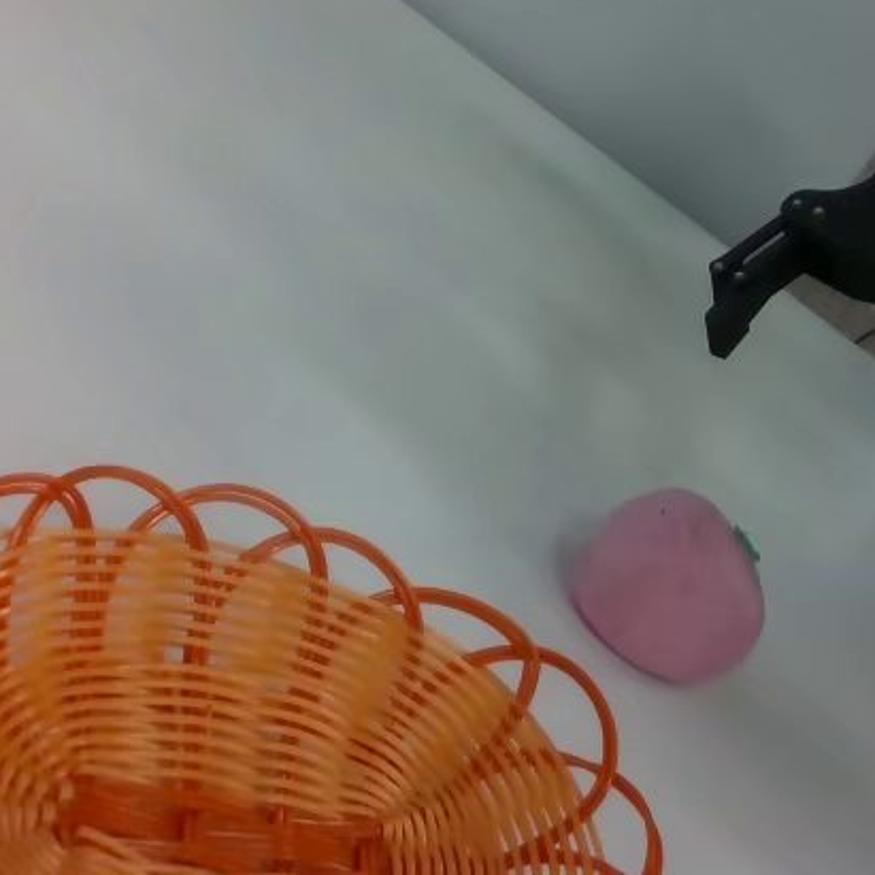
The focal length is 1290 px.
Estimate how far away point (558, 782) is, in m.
0.290
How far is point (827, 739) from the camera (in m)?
0.443
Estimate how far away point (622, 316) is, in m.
0.649
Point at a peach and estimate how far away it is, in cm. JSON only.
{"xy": [667, 584], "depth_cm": 40.0}
